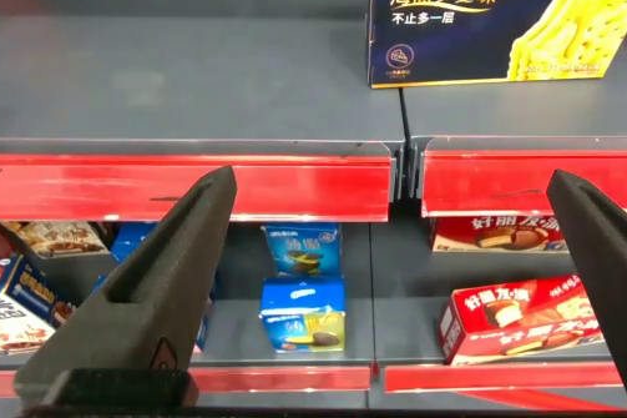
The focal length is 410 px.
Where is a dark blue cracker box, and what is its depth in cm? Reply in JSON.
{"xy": [302, 310], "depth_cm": 45.5}
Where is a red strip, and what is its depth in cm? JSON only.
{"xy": [488, 181], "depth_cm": 23.1}
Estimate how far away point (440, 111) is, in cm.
24.3
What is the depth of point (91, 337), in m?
0.07
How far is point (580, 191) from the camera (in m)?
0.11
